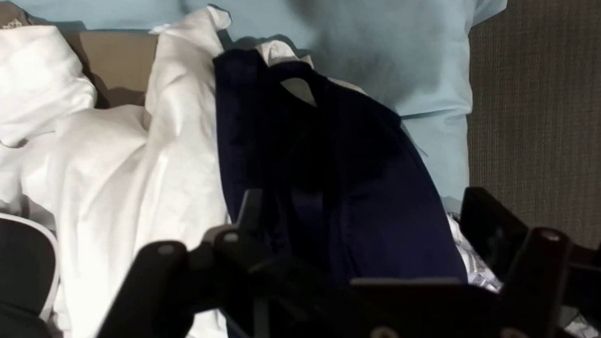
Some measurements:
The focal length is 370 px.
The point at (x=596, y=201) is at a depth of 1305 millimetres.
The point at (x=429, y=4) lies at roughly 344 millimetres from the camera.
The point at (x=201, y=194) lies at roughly 253 millimetres from the camera.
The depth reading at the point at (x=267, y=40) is 339 millimetres.
